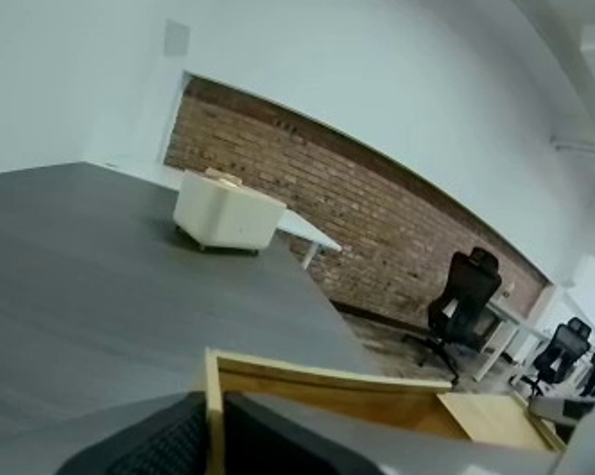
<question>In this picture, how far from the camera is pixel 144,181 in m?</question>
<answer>0.864 metres.</answer>
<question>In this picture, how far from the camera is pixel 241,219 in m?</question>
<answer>0.498 metres.</answer>
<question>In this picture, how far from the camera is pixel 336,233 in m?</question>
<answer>2.324 metres.</answer>
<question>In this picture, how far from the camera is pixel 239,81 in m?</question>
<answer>1.663 metres.</answer>
